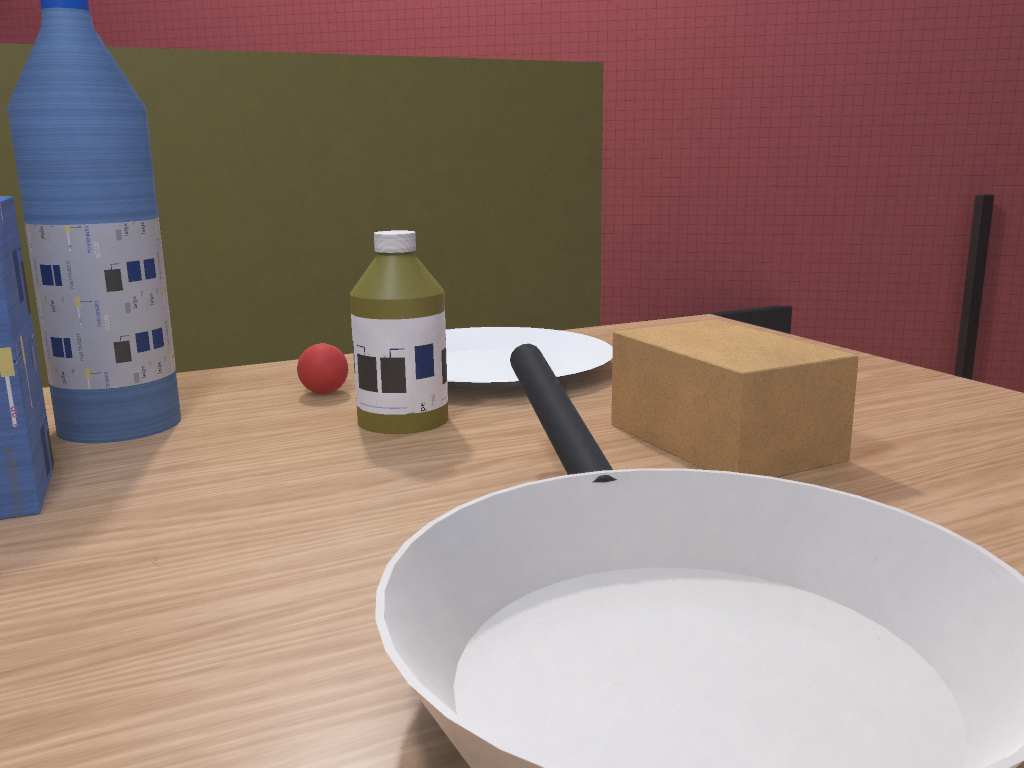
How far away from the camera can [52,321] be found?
0.62 meters

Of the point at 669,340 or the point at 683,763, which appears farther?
the point at 669,340

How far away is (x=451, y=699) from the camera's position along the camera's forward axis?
0.33 meters

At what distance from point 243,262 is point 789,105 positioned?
2447mm

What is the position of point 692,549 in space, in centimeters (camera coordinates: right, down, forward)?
(8.8, 8.0, 43.3)

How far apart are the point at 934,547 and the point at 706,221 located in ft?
9.65

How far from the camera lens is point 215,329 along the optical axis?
1.12m

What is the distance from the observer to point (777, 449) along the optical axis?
55.1 cm

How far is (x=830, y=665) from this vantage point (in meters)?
0.35

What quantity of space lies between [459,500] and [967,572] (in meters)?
0.27

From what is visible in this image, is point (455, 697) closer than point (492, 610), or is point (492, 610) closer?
point (455, 697)

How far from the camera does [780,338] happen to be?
2.023ft

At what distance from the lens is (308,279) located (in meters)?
1.15

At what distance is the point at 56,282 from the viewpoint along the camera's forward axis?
612mm

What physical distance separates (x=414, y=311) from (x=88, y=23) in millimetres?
293

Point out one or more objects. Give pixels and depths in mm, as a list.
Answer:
- box (734, 397): 535 mm
- bottle (93, 235): 606 mm

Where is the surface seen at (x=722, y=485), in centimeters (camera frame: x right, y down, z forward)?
(10.3, 5.0, 43.8)

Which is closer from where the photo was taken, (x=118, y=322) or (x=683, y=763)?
(x=683, y=763)
